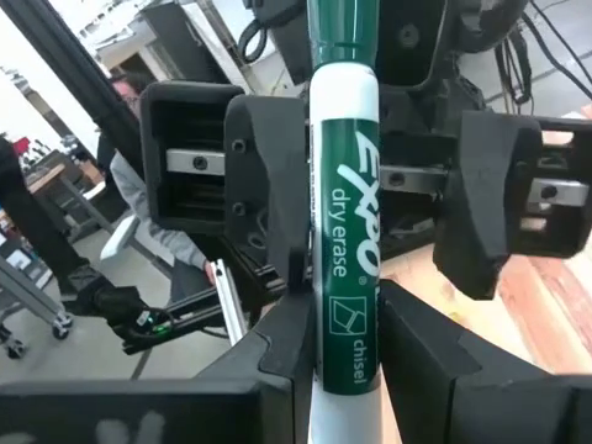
[request] Quick one: pixel 375,395 or pixel 27,276, which is farther out from the camera?
[reply] pixel 27,276
[request] Depth of pixel 191,25 from the viewer?
[reply] 375.3 cm
[request] the camera and pixel 493,302 less than 60 cm apart? Reply YES or NO.
[reply] YES
[request] Could you figure out which of pixel 226,132 and the green marker seen at 341,247 is farther away?
[reply] pixel 226,132
[request] If I'm looking through this camera, how far away is pixel 341,227?
[reply] 8.9 cm
[request] Tell me how far into the scene pixel 337,253 sits, measured from the camera.
[reply] 9.0 cm
